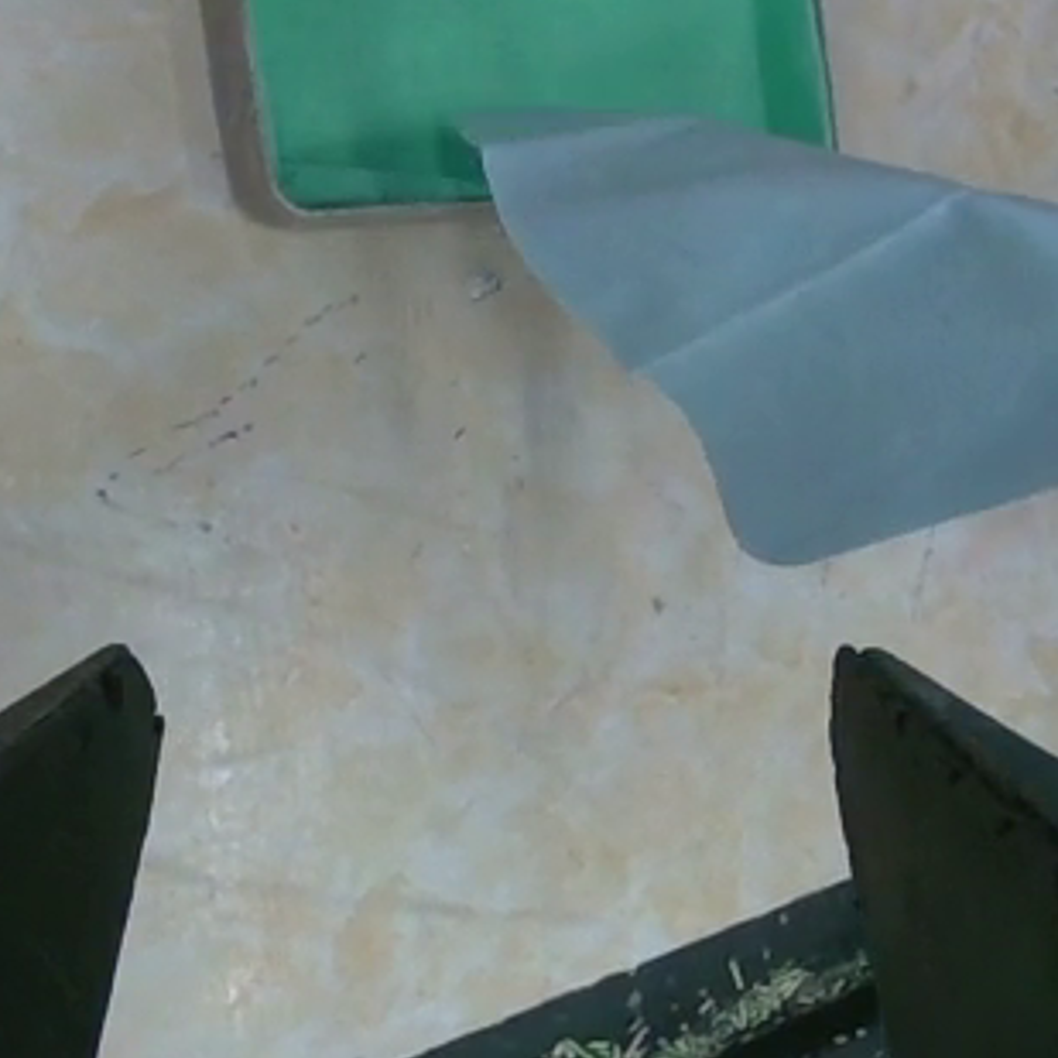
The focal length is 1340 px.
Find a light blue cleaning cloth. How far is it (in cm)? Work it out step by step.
Position in the image: (898, 354)
Opposite edges: (836, 552), (920, 174)
Size in pixels = sqrt((920 - 836)^2 + (552 - 174)^2) = 387 px
Actual size: about 6.4 cm
Distance from the camera = focal length * actual size / size in pixels = 1340 * 6.4 / 387 = 22.2 cm
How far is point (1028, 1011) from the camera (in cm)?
9.5
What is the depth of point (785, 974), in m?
0.375
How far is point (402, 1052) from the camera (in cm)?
28.3
